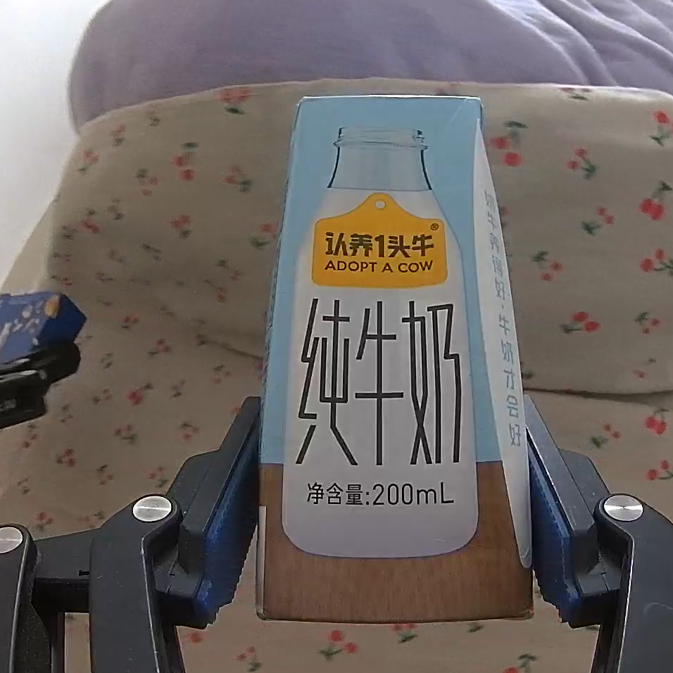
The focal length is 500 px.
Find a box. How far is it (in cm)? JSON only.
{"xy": [394, 468], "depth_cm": 8.2}
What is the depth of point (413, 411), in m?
0.086
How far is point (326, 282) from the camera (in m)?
0.096
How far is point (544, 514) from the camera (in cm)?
7.6
